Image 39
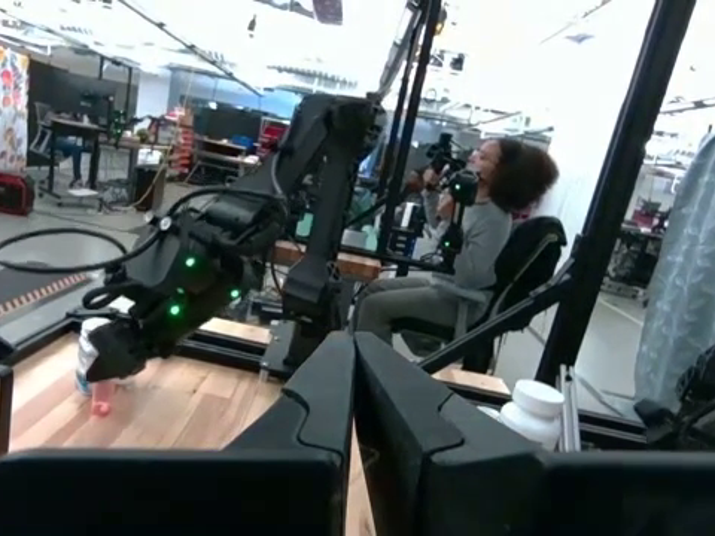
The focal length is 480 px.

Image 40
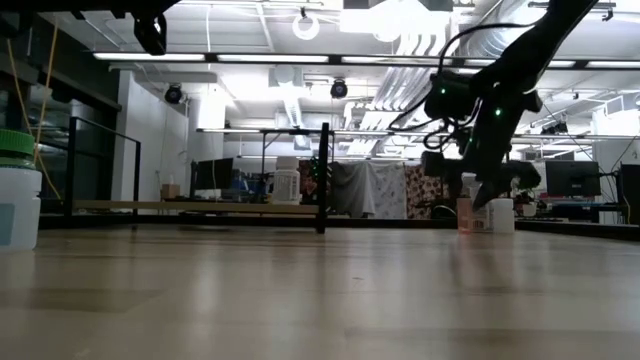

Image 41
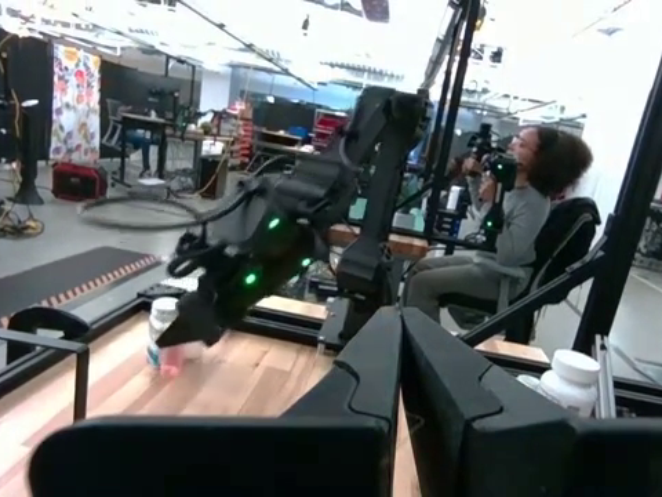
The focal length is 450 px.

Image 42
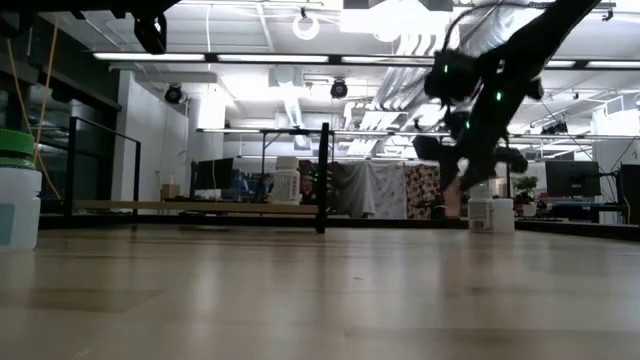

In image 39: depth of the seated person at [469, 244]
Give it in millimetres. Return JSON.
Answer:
{"result_mm": 1784}
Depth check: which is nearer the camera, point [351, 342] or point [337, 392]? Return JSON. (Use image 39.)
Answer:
{"result": "point [337, 392]"}
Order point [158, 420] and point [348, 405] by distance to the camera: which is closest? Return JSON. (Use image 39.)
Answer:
{"result": "point [348, 405]"}
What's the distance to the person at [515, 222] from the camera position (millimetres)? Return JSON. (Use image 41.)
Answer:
{"result_mm": 1686}
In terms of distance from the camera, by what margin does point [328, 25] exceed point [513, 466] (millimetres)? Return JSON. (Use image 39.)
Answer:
{"result_mm": 4527}
